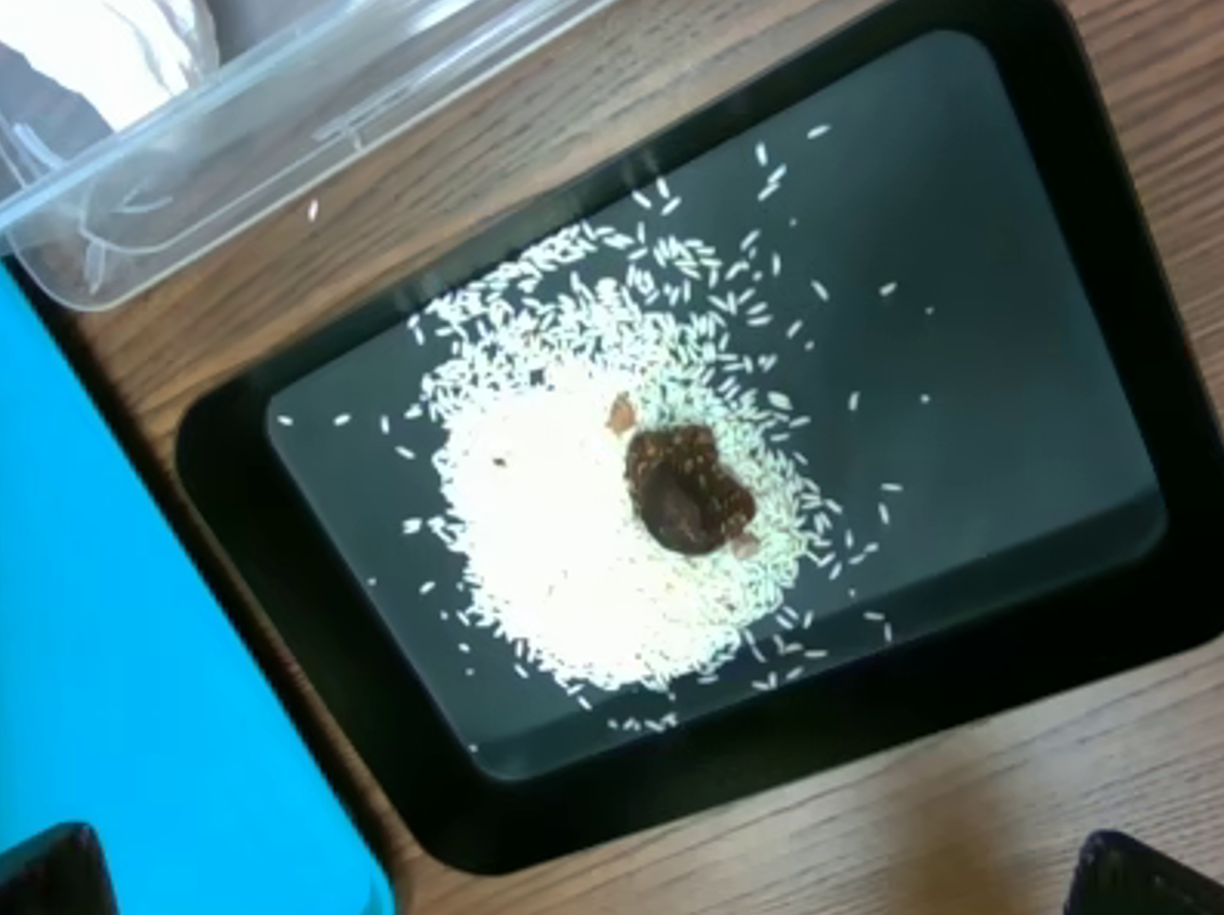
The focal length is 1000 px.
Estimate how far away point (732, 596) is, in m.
0.329
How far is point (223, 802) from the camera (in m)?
0.404
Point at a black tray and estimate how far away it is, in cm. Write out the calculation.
Position in the image: (1068, 565)
Opposite edges: (260, 603), (1161, 277)
Size in the image = √((1161 − 260)² + (603 − 277)²) = 958 px
Physical size ≈ 28.4 cm
Depth = focal length × physical size / size in the image = 1000 × 28.4 / 958 = 29.6 cm
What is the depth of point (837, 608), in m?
0.325
